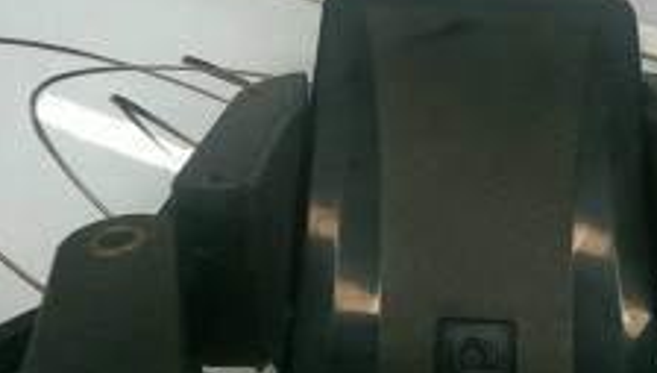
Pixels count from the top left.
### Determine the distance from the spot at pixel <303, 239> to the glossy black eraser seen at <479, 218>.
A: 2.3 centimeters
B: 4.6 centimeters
A

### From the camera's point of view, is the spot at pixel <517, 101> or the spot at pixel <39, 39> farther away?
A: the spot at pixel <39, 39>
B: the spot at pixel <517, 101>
A

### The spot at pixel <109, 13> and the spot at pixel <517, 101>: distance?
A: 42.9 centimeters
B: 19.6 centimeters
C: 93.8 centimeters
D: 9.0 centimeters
D

